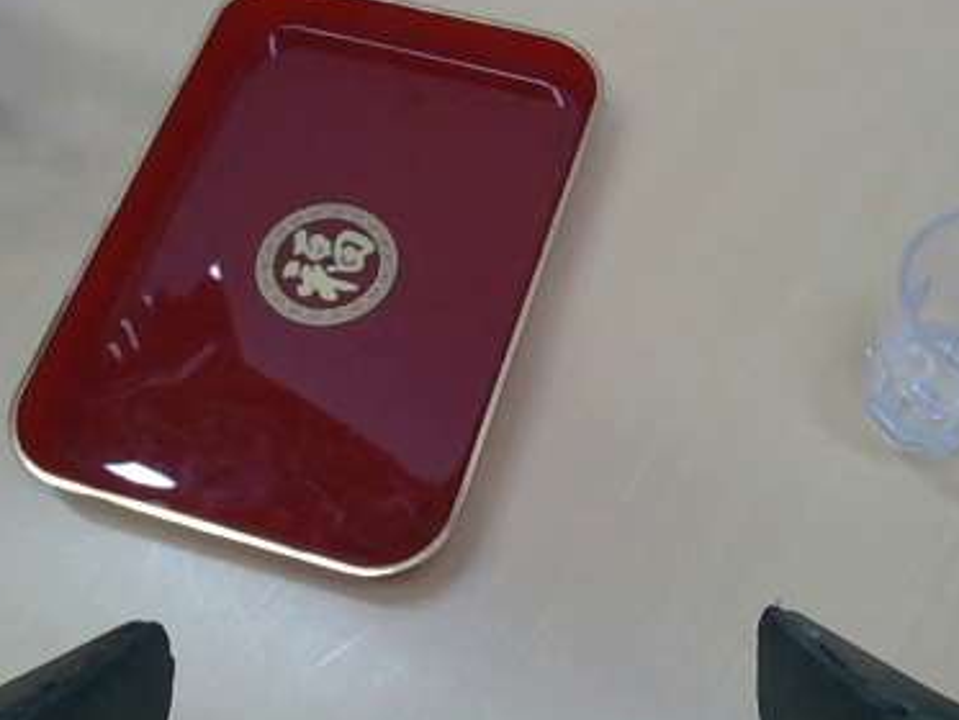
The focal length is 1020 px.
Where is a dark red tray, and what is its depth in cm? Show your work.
Position in the image: (271, 366)
Edges: (121, 198), (515, 333)
Size in pixels = sqrt((515 - 121)**2 + (333 - 198)**2) = 416 px
Physical size ~ 16.5 cm
Distance = focal length * physical size / size in pixels = 1020 * 16.5 / 416 = 40.5 cm
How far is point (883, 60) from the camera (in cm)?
42.8
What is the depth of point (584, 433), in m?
0.370
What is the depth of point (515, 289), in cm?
38.8
